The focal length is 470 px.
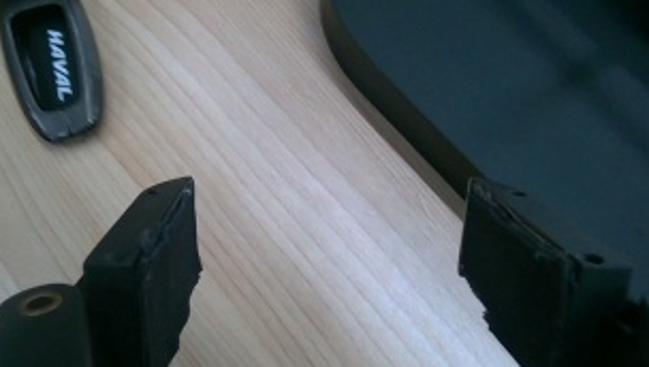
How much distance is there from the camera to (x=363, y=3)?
246 millimetres

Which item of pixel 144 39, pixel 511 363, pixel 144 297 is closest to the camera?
pixel 144 297

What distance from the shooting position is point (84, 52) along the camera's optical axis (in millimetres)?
207

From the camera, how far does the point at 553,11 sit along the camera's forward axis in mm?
254

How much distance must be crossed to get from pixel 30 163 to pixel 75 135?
0.086 feet

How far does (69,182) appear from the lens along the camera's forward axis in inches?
8.08

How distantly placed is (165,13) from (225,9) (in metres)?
0.031

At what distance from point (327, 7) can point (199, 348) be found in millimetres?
165

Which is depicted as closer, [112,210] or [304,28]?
[112,210]

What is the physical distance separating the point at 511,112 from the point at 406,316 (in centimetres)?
11.3

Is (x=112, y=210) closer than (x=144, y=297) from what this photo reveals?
No

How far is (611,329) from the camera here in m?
0.070

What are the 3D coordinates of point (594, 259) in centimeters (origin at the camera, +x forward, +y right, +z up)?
(7.1, 3.9, -1.1)

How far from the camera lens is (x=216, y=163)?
214 millimetres

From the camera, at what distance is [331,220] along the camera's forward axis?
8.33 inches

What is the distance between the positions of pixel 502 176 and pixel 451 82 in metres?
0.053

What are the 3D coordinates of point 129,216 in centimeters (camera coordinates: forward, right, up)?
(7.9, -3.4, -0.6)

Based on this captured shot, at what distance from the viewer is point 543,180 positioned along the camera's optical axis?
226 mm

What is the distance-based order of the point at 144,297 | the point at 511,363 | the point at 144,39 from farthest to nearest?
the point at 144,39 → the point at 511,363 → the point at 144,297

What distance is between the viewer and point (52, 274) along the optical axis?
0.193 metres

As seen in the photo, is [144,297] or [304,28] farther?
[304,28]

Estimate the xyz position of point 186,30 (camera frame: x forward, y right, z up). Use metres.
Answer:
(0.233, -0.071, 0.078)

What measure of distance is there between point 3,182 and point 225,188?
0.103 metres
